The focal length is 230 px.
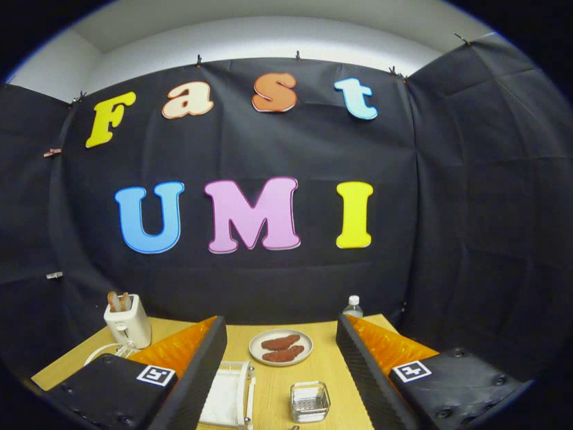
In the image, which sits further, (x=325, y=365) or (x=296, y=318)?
(x=296, y=318)

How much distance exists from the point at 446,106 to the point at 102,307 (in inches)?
75.54

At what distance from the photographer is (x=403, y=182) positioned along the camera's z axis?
2.925 ft

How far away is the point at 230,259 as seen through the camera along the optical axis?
2.613 feet

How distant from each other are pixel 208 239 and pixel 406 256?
0.848 meters

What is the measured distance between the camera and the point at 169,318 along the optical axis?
0.768 m

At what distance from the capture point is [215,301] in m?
0.788

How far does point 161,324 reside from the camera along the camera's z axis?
2.261 ft

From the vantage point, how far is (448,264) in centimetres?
72.9

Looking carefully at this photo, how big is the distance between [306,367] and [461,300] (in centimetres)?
66.9

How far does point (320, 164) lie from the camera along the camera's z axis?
839 millimetres

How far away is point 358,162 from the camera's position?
0.861 metres

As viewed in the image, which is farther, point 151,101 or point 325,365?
point 151,101

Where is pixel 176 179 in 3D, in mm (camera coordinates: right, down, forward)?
(-414, -158, 772)

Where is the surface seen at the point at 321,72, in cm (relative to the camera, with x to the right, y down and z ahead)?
(16.6, -76.9, 84.1)

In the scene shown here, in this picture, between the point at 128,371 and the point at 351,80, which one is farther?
the point at 351,80

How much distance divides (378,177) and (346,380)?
0.843 meters
